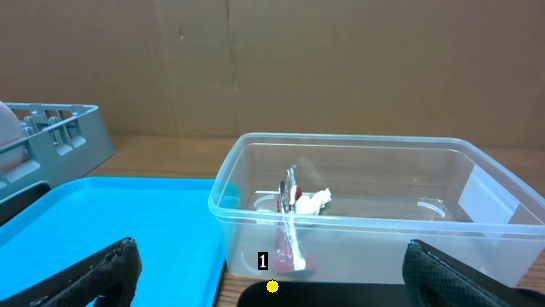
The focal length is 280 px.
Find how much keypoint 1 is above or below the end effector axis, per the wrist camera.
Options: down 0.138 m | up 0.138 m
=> down 0.138 m
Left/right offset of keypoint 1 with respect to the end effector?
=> Right 0.002 m.
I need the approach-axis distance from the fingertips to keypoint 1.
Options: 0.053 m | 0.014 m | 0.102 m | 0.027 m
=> 0.102 m
